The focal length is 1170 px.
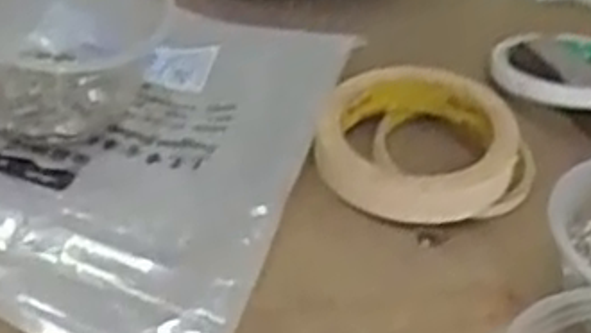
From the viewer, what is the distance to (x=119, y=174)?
1.834ft

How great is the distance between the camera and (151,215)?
0.53 meters

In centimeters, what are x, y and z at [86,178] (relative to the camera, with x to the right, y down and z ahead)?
(-9.9, 0.6, 55.3)

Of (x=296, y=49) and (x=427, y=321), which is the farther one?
(x=296, y=49)

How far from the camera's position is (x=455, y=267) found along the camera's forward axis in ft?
1.83

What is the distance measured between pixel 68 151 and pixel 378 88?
0.17 m

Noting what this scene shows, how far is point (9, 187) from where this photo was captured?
1.760 feet

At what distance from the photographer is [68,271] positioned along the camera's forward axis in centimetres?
50.2

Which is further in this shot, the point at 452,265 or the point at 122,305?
the point at 452,265

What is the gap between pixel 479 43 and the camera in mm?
720

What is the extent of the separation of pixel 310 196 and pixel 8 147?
0.483ft

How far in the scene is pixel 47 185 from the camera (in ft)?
1.78

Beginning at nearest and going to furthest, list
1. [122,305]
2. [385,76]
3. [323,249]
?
[122,305]
[323,249]
[385,76]

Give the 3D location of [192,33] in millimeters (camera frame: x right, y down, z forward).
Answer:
(-56, -73, 641)

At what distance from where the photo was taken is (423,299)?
0.54 m

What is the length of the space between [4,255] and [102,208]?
5.2 cm

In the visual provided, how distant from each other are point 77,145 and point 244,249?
0.346ft

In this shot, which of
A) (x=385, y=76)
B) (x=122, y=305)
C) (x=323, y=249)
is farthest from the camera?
(x=385, y=76)

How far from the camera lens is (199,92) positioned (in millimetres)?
618

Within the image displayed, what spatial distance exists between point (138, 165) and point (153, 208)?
37mm

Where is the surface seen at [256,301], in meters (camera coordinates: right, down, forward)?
(-0.017, 0.058, 0.506)

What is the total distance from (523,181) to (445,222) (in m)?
0.06

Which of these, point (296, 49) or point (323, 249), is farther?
point (296, 49)
